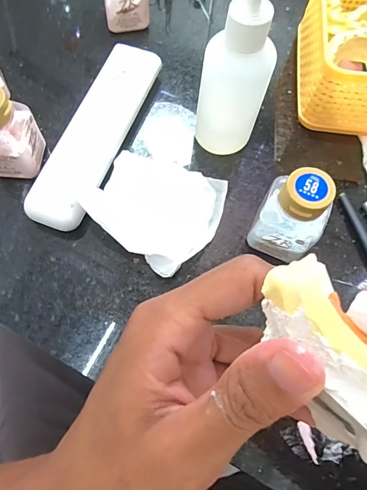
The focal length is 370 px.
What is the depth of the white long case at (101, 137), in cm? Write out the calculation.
Opposite edges: (138, 48), (44, 225)
Actual size ≈ 16.8 cm
Size in the image = √((138 - 44)² + (225 - 48)²) = 200 px
Distance from the camera = focal length · actual size / size in the image = 370 · 16.8 / 200 = 31.1 cm
